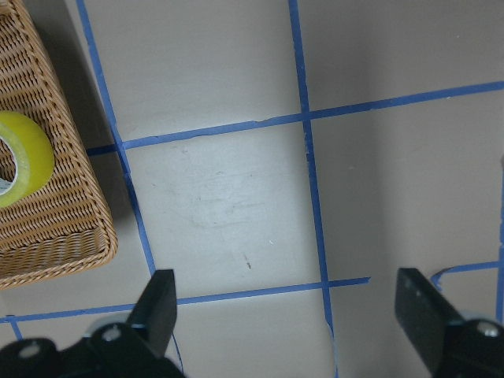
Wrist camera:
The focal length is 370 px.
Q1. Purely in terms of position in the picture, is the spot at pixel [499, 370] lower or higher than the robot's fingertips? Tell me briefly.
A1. In the picture, the spot at pixel [499, 370] appears lower than the robot's fingertips.

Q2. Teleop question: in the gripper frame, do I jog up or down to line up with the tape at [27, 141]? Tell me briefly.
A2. Move the gripper up.

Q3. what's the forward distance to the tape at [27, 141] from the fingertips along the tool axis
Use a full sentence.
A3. Projected onto the approach axis, the distance from the fingertips to the tape at [27, 141] comes to 26.7 cm.

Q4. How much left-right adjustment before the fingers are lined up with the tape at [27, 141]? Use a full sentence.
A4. The lateral offset of the tape at [27, 141] from the gripper fingertips is 28.2 cm to the left.

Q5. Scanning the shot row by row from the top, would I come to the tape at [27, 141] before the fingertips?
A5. Yes.

